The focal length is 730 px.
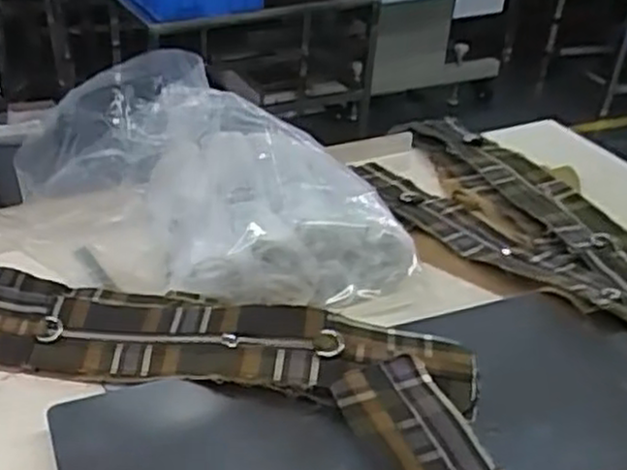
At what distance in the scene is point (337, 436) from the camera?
0.511 meters

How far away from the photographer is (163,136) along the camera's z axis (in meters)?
0.651

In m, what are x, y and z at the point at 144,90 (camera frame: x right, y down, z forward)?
(-0.151, -0.127, 0.644)

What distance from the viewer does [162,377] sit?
55.0 centimetres

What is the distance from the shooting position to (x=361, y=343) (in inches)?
21.93

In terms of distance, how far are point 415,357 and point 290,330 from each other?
9.3 cm

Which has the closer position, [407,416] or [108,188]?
[407,416]

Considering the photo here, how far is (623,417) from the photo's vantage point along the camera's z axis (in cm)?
55.1

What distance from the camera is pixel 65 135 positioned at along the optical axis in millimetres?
711

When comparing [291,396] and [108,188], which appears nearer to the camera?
[291,396]

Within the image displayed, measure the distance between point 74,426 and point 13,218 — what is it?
0.324 m

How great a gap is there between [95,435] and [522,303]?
0.378 m

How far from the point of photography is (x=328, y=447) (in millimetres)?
503

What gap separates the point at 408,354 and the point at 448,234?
0.804 feet

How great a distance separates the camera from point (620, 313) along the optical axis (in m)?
0.640

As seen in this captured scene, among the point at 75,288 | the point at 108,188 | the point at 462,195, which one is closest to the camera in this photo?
the point at 75,288

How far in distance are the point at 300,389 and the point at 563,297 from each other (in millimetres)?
262

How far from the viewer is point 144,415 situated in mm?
518

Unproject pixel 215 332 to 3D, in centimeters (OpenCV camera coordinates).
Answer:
(-7.8, 7.7, 56.8)

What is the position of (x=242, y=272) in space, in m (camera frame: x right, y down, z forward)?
(-0.062, 0.033, 0.625)

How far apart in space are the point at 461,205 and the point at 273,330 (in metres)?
0.333

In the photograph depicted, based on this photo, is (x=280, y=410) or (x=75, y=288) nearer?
(x=280, y=410)

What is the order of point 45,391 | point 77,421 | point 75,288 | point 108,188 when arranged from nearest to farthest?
point 77,421
point 45,391
point 75,288
point 108,188
